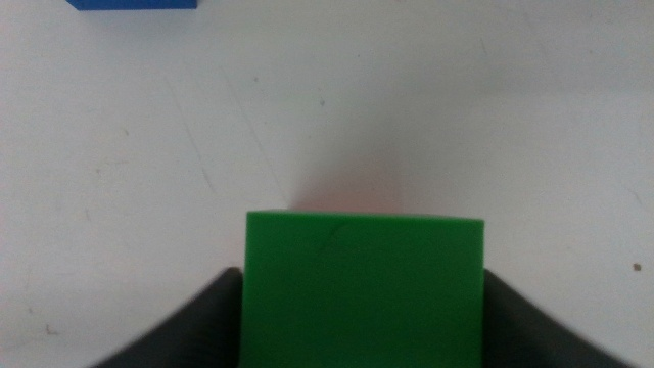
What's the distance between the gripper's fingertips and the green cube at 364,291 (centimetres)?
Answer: 2.1 centimetres
